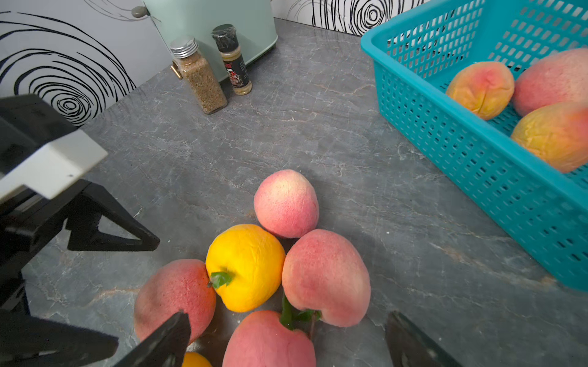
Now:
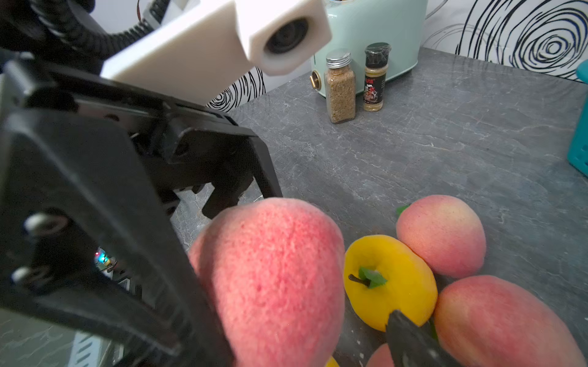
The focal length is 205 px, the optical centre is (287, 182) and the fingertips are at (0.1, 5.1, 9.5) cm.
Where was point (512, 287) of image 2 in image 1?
[325, 235]
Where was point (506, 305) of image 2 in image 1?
[314, 254]
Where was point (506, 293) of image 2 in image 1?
[317, 243]
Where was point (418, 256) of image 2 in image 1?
[266, 231]
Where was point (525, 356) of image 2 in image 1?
[321, 290]
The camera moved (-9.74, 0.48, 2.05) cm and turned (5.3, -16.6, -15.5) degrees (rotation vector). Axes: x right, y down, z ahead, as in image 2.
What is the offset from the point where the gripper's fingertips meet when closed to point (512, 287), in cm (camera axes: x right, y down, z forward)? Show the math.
Same point in image 1: (325, 235)
Lens distortion: small
Corrected for the turn = (325, 235) rotated by (-5.3, 16.6, 15.5) degrees = (372, 280)
Shift in x = 372 − 512 = -140 px
Pixels from centre = 372 − 287 = 85 px
Depth = (focal length × move right − pixels from centre × move ahead) / shift = (205 × (-9.74) − 85 × 2.05) / (-140) = (-1996.7 − 174.25) / (-140) = -2170.95 / (-140) = 15.5 cm
Right of the camera ≈ 17.1 cm
Down from the camera ≈ 7.4 cm
From the fingertips = (right, down, depth) − fingertips = (17.1, 7.4, 15.5) − (0.1, 5.1, 9.5) = (17.0, 2.3, 6.0) cm
Between the fingers? no
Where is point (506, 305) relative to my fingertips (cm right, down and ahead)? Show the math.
Same point in image 1: (314, 254)
Lens distortion: small
Corrected for the turn = (314, 254) rotated by (-5.3, 16.6, 15.5) degrees = (354, 296)
Shift in x = 354 − 506 = -152 px
Pixels from centre = 354 − 287 = 67 px
Depth = (focal length × move right − pixels from centre × move ahead) / shift = (205 × (-9.74) − 67 × 2.05) / (-152) = (-1996.7 − 137.35) / (-152) = -2134.05 / (-152) = 14.0 cm
Right of the camera ≈ 15.0 cm
Down from the camera ≈ 7.8 cm
From the fingertips = (right, down, depth) − fingertips = (15.0, 7.8, 14.0) − (0.1, 5.1, 9.5) = (14.9, 2.7, 4.5) cm
Between the fingers? no
